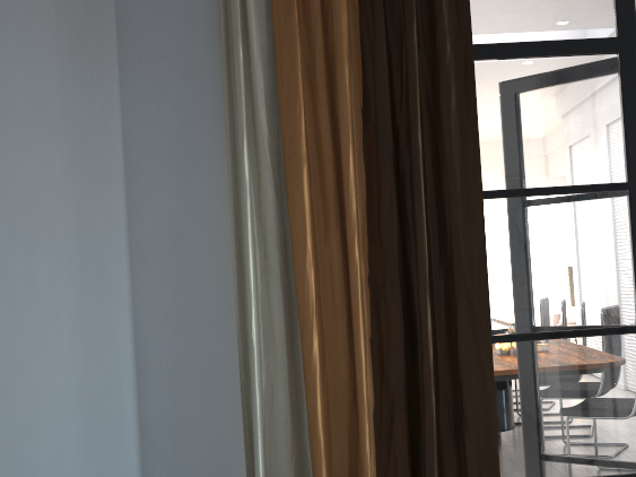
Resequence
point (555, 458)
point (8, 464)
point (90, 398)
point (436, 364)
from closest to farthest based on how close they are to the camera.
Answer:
point (8, 464) → point (90, 398) → point (436, 364) → point (555, 458)

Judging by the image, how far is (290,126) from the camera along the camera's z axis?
3.23 meters

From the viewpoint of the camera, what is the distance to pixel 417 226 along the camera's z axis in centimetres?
315

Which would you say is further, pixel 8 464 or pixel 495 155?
pixel 495 155

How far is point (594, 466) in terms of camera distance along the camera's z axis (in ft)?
11.4

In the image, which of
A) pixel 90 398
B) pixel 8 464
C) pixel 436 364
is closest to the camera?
pixel 8 464

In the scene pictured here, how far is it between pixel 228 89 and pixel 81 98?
58cm

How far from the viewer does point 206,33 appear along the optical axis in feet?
11.0

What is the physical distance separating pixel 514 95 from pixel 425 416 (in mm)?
1201

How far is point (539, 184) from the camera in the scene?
139 inches

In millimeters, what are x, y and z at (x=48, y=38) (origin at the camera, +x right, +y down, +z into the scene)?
(-664, -494, 2555)

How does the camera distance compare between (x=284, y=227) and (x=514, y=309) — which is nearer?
(x=284, y=227)

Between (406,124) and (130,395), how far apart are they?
1.23 m

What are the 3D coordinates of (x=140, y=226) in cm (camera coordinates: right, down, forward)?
(-57, -4, 333)

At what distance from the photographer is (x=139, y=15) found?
11.0 ft

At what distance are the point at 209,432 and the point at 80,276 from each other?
0.84 meters

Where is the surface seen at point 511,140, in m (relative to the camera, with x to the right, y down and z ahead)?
(0.69, -0.35, 3.53)

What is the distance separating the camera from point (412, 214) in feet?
10.6

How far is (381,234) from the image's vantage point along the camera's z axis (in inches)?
126

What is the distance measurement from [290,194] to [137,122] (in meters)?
0.57

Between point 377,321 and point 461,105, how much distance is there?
74 centimetres

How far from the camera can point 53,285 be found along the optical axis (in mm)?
2464

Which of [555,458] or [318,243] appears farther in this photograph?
[555,458]
